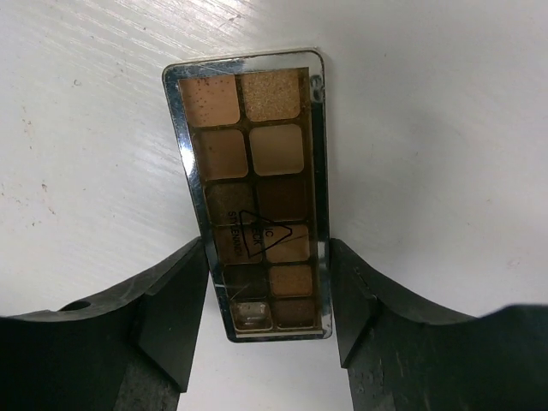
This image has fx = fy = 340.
**Question:** How wide is the long eyeshadow palette at (248, 116), for grasping purposes (inches)? No need to be exact. Reply in plain English.
**Answer:** Somewhere near 2 in.

